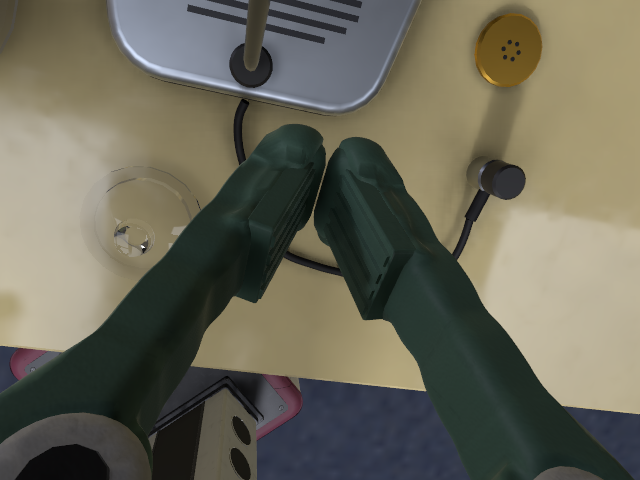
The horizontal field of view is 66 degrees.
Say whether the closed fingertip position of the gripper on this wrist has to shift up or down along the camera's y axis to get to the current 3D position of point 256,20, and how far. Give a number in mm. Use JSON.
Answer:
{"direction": "up", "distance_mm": 47}

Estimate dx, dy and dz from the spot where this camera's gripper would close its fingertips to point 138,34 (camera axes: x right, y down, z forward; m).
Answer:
(-0.090, -0.085, 0.112)

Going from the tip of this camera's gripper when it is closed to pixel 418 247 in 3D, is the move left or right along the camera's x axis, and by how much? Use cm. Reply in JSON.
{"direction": "right", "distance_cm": 2.1}

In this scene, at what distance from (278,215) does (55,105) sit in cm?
24.1

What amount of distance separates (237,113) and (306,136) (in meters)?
0.173

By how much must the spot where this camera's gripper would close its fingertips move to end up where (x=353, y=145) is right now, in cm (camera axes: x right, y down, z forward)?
(0.8, -0.5, -1.5)

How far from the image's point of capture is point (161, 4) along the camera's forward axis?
24.4cm

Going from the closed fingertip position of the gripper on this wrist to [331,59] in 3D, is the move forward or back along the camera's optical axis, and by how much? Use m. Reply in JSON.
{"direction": "forward", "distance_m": 0.127}

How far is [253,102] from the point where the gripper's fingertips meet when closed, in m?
0.176

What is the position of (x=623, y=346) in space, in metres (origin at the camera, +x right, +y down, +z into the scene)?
(0.235, 0.083, 0.385)

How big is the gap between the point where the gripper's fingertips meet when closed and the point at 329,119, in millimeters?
177

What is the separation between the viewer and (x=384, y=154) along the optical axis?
12.2 centimetres

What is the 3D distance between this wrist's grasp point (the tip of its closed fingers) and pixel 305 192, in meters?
0.016

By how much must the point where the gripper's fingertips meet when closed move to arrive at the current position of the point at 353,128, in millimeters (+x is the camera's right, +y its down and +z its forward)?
(21, -52, 172)

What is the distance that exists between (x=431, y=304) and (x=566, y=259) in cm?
30.1

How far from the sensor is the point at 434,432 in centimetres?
134.1

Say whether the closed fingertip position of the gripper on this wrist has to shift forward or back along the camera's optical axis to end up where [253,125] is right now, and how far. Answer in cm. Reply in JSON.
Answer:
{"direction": "forward", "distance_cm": 16.3}

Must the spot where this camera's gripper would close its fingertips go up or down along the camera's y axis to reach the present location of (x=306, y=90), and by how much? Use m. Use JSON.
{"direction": "up", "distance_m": 0.063}

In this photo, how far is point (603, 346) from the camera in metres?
0.382

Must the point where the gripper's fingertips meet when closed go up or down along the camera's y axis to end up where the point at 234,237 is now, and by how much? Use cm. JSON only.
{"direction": "down", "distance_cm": 1.7}
